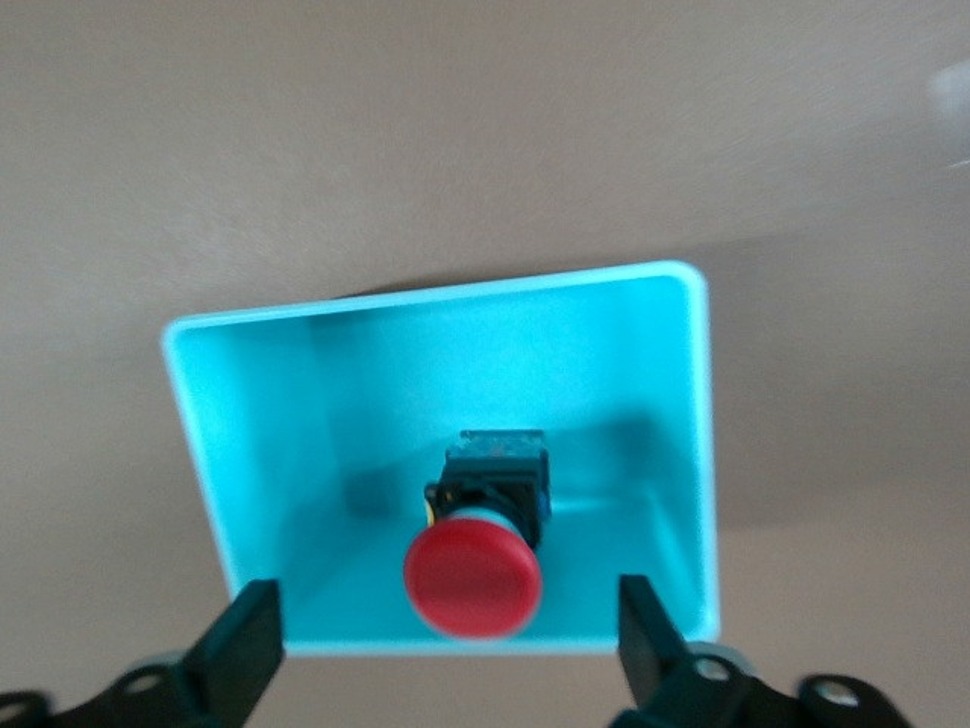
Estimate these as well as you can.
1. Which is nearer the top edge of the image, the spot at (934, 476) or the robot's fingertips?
The spot at (934, 476)
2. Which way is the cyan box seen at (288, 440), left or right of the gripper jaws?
Left
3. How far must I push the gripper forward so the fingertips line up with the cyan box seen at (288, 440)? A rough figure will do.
About 0.04 m
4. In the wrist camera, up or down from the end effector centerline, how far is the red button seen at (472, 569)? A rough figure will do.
Up: 0.01 m
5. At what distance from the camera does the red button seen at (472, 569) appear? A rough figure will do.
About 0.16 m
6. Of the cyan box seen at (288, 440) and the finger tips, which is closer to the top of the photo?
The cyan box seen at (288, 440)
